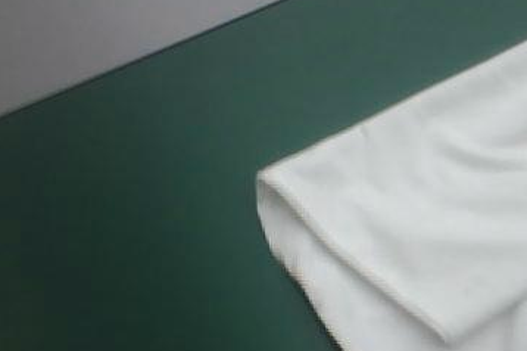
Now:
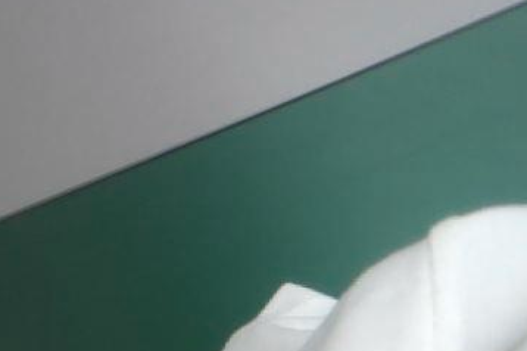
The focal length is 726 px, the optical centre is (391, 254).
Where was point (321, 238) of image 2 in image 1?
[194, 134]
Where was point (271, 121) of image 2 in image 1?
[156, 56]
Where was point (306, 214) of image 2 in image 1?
[184, 119]
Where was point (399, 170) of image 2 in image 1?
[242, 91]
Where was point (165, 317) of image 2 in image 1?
[98, 183]
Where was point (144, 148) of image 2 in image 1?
[68, 73]
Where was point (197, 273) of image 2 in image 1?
[116, 156]
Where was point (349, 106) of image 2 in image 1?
[208, 47]
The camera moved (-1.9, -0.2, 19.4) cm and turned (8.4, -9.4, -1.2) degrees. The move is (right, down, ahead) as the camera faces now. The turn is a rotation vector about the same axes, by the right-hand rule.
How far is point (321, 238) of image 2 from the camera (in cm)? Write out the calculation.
Same point in image 1: (194, 134)
Lens distortion: small
With the camera's turn undone = (194, 134) rotated by (-8.4, 9.4, 1.2) degrees = (321, 241)
Shift in y = 241 - 238 = 3 px, too small to triangulate
Depth by eye ≈ 27.1 cm
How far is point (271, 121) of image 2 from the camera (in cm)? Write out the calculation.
Same point in image 1: (156, 56)
Lens distortion: small
With the camera's turn undone = (156, 56) rotated by (-8.4, 9.4, 1.2) degrees = (290, 169)
Shift in y = 169 - 121 = 48 px
Pixels from centre = 169 - 254 = -85 px
Depth = (focal length · move down - pixels from centre · move ahead) / shift = (726 · (-0.2) - (-85) · 19.4) / 48 = (-145.2 - (-1649)) / 48 = 1503.8 / 48 = 31.3 cm
